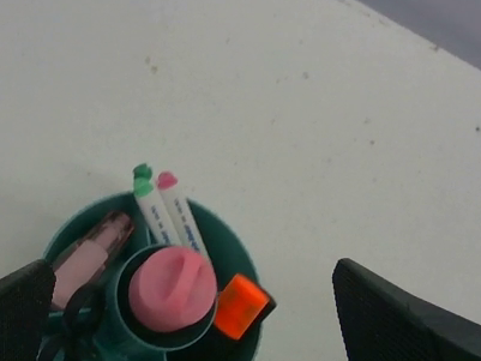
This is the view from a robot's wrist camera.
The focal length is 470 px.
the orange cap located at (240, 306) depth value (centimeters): 28.9
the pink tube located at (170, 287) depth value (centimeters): 23.0
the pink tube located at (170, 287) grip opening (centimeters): 4.8
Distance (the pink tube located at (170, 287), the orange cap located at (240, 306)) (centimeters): 7.2
